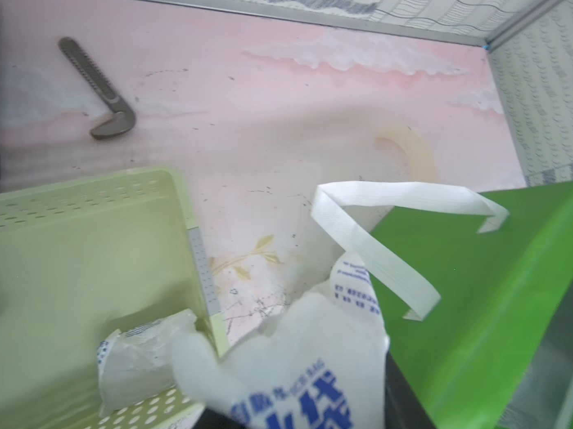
pixel (x=188, y=316) depth value: 312 mm
pixel (x=3, y=423) camera range: 288 mm
range pixel (x=565, y=139) to pixel (x=168, y=4): 838 mm
